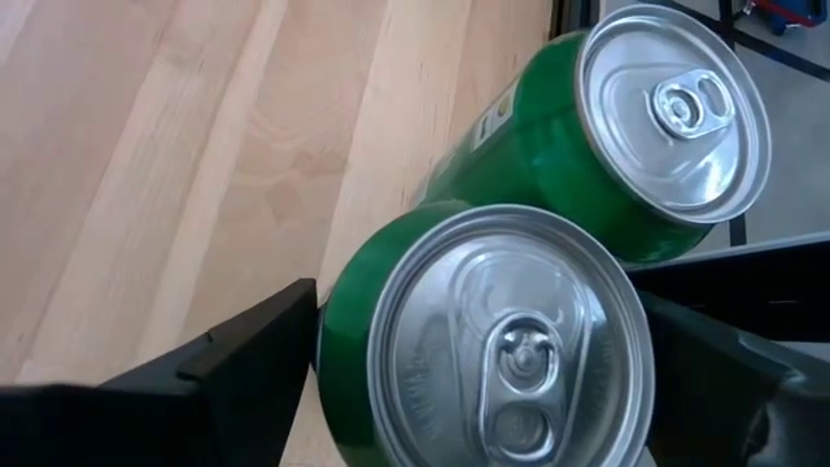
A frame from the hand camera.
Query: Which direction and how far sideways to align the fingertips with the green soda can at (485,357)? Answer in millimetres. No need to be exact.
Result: right by 2
